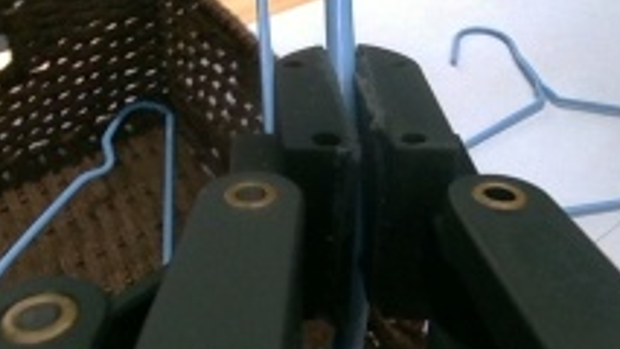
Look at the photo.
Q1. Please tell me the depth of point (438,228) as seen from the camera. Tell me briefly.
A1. Along the camera's viewing axis, point (438,228) is 85 mm out.

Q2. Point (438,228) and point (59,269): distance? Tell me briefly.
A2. The 3D distance between point (438,228) and point (59,269) comes to 288 mm.

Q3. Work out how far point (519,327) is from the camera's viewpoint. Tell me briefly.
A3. From the viewpoint of this photo, point (519,327) is 63 mm away.

